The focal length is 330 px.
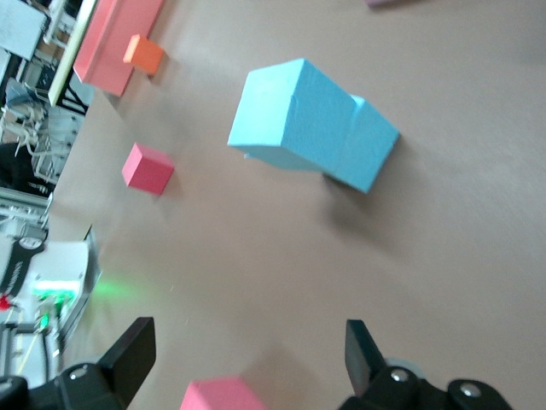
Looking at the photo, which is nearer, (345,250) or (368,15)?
(345,250)

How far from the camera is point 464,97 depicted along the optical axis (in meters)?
0.257

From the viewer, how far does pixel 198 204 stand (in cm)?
50.2

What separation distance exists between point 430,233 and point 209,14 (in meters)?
0.618

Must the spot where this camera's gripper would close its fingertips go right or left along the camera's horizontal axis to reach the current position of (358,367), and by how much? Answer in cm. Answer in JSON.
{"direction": "right", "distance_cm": 4.3}

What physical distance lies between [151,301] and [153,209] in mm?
169

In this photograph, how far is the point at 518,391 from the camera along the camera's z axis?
0.627 feet

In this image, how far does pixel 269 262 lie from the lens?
0.366 meters

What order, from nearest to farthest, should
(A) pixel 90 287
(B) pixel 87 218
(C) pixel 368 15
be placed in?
(C) pixel 368 15 → (A) pixel 90 287 → (B) pixel 87 218

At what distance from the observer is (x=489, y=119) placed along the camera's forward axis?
23.9cm

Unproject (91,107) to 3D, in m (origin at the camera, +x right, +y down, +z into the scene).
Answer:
(-0.675, -0.364, 1.205)

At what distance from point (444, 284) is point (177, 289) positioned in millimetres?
373

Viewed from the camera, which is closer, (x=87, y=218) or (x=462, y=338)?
(x=462, y=338)

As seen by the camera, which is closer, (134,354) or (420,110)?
(134,354)

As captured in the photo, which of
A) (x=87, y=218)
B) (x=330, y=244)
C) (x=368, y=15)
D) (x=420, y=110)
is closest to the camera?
(x=420, y=110)

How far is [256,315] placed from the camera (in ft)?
1.178

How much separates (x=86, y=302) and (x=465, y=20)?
83.6cm

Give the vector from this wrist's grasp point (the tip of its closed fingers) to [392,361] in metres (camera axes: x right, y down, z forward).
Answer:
(0.097, 0.054, 0.077)

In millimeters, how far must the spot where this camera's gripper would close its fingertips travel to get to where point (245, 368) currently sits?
218

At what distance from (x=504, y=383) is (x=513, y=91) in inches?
7.63

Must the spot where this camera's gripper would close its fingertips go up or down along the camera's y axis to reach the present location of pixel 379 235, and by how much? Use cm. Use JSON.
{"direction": "up", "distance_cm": 3.5}

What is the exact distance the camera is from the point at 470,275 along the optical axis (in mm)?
222

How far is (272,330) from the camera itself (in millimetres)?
336

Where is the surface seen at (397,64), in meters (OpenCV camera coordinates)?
(0.116, -0.134, 0.310)

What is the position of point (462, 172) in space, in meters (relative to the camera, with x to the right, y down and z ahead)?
(0.139, -0.025, 0.243)

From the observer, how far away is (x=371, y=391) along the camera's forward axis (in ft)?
0.314

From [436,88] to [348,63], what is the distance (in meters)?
0.111
